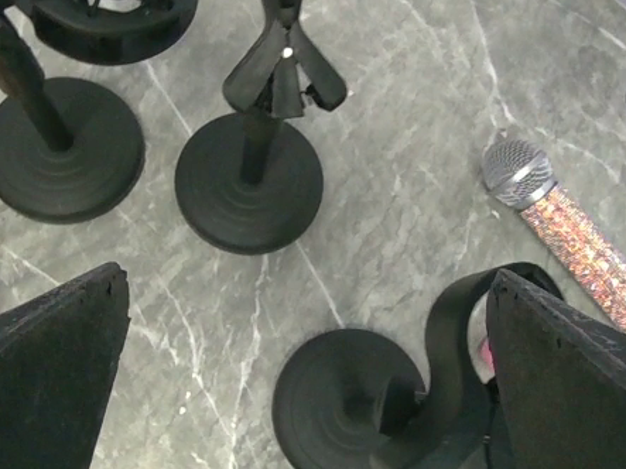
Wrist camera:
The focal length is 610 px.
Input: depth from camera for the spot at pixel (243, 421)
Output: about 0.424 meters
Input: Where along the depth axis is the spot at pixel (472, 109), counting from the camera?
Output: about 0.510 meters
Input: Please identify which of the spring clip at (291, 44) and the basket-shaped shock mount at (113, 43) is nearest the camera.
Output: the spring clip
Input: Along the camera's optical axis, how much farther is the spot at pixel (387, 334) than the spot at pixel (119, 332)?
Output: about 0.308 meters
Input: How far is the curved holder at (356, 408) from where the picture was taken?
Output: about 0.416 meters
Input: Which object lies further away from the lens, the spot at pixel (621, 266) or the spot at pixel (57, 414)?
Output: the spot at pixel (621, 266)
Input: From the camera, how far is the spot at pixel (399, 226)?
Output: about 0.475 meters
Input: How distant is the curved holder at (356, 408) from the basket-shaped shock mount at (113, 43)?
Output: about 0.274 meters
